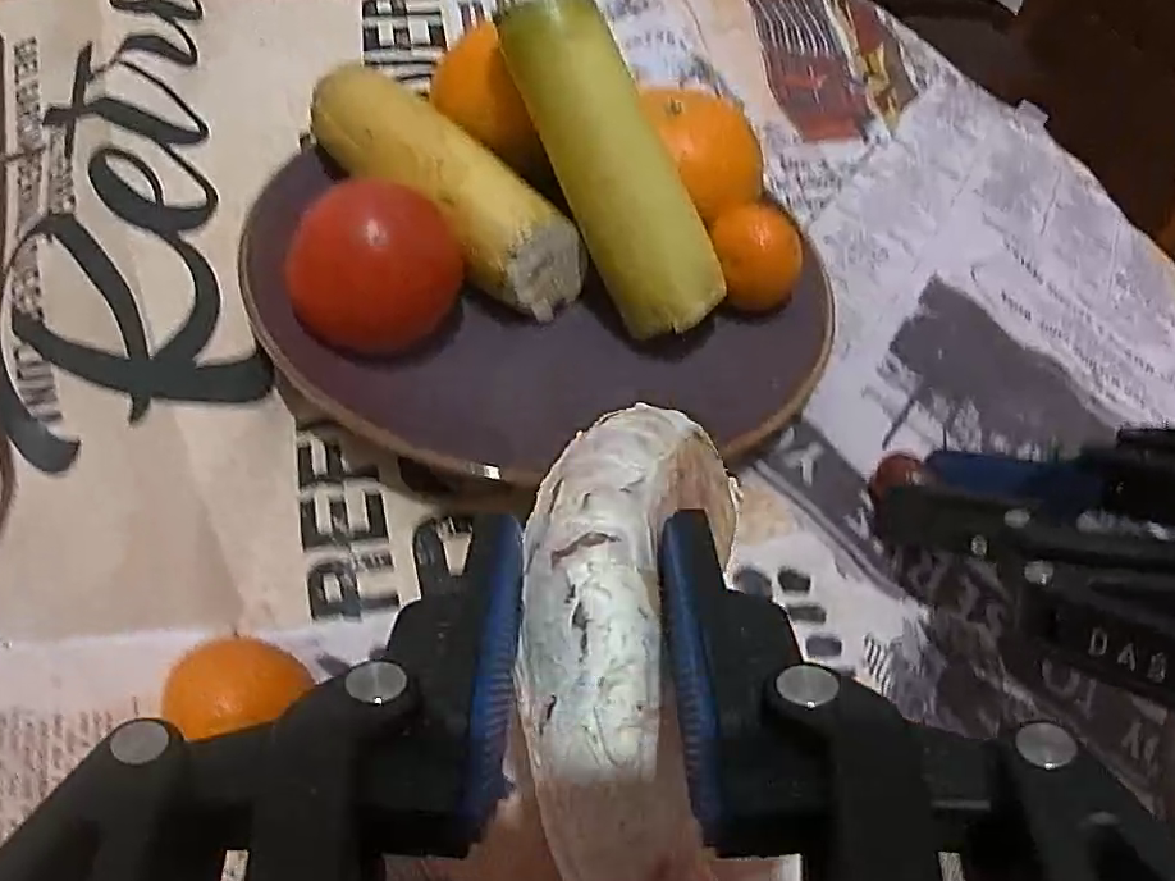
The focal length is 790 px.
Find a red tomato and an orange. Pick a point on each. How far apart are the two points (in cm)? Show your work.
Red tomato: at (371, 268), depth ≈ 20.4 cm
Orange: at (228, 684), depth ≈ 13.8 cm
Offset across the image ≈ 9.1 cm
Depth offset = 20.4 - 13.8 = 6.6 cm
Distance = √(offset across the image² + depth offset²) = √(9.1² + 6.6²) = 11.2 cm
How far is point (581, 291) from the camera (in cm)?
26.4
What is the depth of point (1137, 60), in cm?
162.3
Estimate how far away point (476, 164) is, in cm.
23.9
